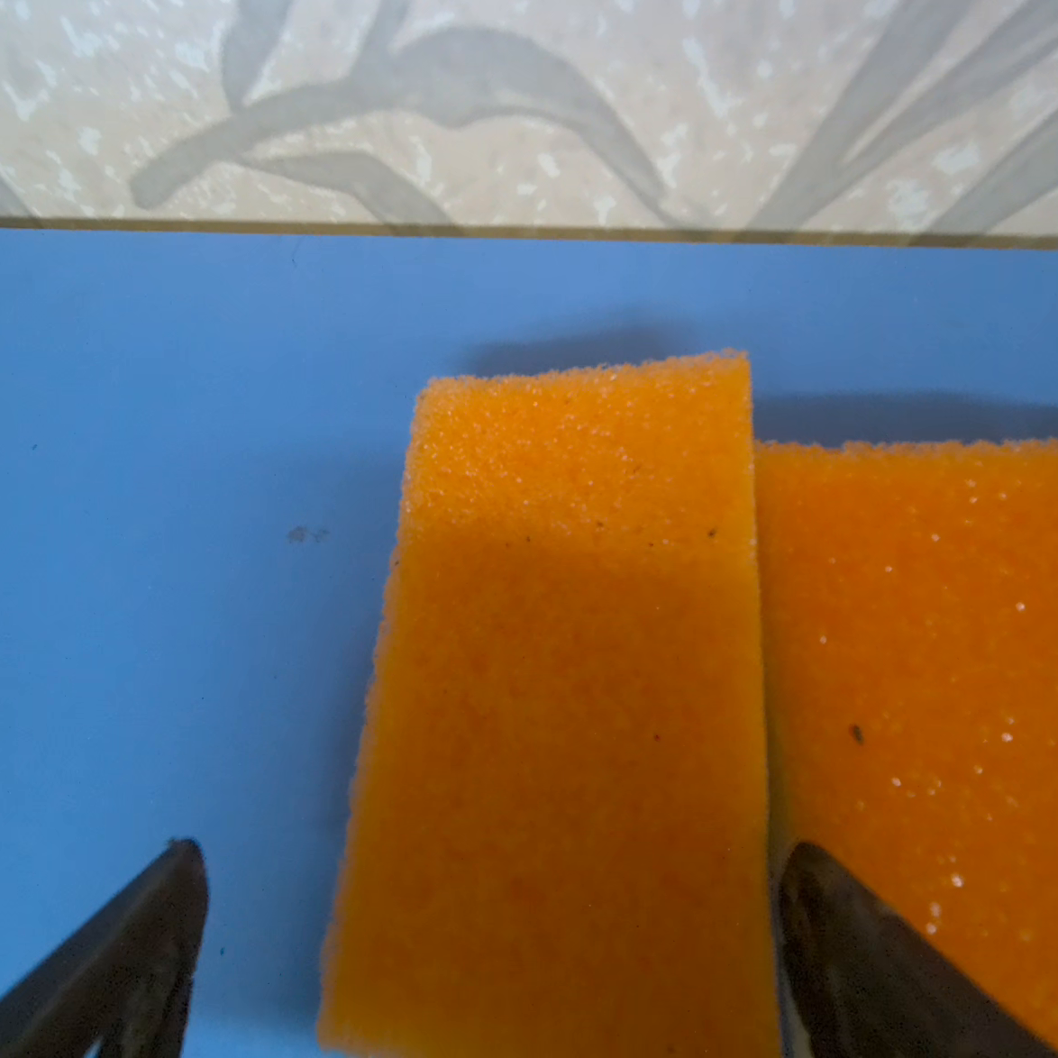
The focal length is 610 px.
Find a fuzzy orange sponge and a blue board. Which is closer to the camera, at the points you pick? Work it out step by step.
Fuzzy orange sponge: at (552, 916), depth ≈ 9.2 cm
Blue board: at (24, 466), depth ≈ 16.2 cm
Depths: 9.2 < 16.2
Closer to the camera: fuzzy orange sponge
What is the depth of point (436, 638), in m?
0.111
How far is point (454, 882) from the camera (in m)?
0.096
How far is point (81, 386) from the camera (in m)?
0.171
